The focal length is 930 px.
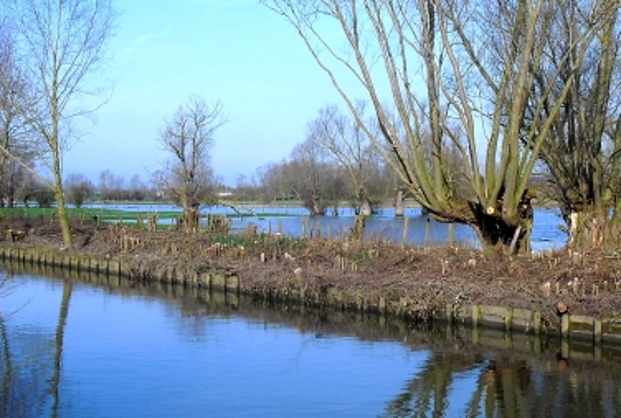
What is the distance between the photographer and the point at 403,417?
1192 cm

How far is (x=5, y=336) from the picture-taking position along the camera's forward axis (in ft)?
57.6

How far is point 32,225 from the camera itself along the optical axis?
131 feet

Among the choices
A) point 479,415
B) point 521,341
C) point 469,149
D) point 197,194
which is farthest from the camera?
point 197,194

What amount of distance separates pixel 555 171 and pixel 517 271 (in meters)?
6.26

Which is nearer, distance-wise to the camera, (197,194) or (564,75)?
(564,75)

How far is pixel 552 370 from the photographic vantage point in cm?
1438

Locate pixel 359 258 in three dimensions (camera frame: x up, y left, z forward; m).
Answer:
(-1.26, -1.27, 23.95)

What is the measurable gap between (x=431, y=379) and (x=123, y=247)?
18840 mm

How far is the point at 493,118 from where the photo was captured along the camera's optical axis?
21383 millimetres

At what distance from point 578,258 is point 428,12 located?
22.0ft

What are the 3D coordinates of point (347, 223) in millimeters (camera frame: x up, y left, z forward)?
(-857, -2228, 54705)

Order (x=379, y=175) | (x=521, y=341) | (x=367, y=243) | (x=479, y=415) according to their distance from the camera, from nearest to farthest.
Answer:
(x=479, y=415)
(x=521, y=341)
(x=367, y=243)
(x=379, y=175)

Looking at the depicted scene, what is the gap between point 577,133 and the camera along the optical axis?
24108 mm

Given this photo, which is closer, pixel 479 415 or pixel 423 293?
pixel 479 415

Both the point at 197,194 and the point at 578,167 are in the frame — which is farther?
the point at 197,194

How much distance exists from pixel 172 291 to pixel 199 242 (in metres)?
4.70

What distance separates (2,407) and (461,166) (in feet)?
46.8

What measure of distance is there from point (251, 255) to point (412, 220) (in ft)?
134

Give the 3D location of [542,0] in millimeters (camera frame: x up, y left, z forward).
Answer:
(4694, -5239, 20274)

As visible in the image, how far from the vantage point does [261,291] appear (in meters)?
23.2

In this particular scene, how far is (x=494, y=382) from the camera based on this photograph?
44.7ft

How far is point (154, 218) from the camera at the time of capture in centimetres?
3593
